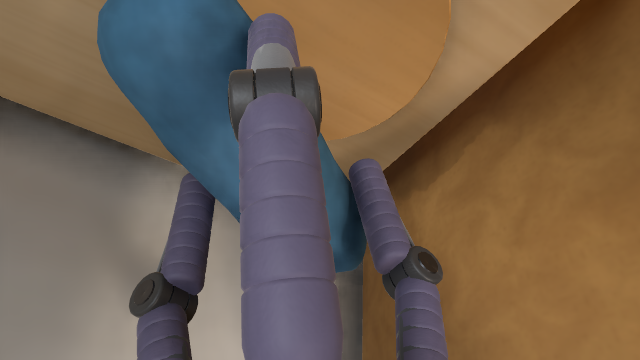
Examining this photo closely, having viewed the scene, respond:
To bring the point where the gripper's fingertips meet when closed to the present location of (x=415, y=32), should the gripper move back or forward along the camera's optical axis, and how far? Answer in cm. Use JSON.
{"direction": "forward", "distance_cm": 5.5}

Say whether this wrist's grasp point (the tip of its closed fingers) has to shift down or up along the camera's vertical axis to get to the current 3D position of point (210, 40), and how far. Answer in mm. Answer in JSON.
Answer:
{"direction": "up", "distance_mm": 29}

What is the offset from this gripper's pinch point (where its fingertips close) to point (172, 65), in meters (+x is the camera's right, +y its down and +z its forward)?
(-0.026, -0.022, -0.032)

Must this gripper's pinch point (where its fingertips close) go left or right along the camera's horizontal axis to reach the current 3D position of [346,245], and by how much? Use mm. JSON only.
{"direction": "right", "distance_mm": 24}

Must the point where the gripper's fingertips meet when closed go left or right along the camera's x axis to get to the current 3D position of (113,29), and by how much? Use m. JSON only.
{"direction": "left", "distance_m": 0.042}

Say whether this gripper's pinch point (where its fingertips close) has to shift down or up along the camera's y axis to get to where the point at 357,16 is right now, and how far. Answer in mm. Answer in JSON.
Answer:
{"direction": "up", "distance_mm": 72}

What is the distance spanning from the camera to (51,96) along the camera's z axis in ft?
0.93

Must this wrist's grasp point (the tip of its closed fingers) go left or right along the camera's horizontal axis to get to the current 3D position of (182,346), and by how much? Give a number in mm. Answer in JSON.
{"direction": "left", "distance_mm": 24}

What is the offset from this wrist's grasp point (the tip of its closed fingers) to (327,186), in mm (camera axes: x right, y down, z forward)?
(17, 12, 1)

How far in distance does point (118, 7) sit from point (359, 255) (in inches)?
4.53

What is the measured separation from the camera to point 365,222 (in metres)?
0.13

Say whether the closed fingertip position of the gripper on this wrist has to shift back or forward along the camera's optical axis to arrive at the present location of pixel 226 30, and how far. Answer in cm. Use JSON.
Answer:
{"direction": "back", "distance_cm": 2.9}

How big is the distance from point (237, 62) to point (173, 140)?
0.03 meters

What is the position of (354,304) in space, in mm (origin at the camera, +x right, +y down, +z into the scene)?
(37, 132, 391)

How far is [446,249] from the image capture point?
0.29 meters

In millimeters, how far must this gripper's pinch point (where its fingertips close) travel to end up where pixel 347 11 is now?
93

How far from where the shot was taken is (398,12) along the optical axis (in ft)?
0.59

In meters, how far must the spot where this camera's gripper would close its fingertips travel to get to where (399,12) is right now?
0.10

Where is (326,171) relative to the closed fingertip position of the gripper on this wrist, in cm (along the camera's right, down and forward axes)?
(1.6, 0.6, 0.0)
